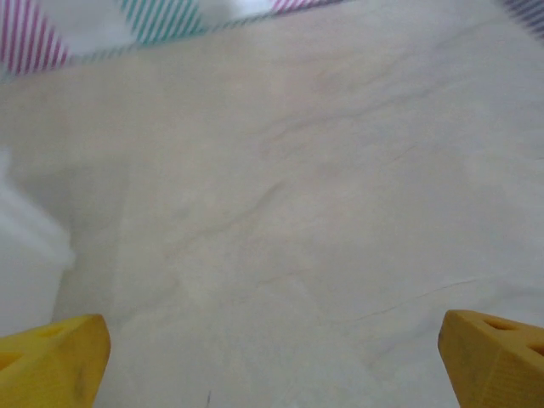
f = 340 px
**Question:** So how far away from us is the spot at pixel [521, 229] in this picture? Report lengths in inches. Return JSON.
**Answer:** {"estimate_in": 7.5}

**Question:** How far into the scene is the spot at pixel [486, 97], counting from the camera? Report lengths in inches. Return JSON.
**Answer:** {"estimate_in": 10.1}

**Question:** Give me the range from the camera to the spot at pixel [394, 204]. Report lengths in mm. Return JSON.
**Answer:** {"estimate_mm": 215}

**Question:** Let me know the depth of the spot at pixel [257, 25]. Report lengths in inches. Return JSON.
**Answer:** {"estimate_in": 15.0}

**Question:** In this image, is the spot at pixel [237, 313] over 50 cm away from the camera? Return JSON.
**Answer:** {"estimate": false}

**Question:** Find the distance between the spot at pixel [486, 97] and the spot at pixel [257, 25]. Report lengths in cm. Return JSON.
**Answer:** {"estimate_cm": 25.2}

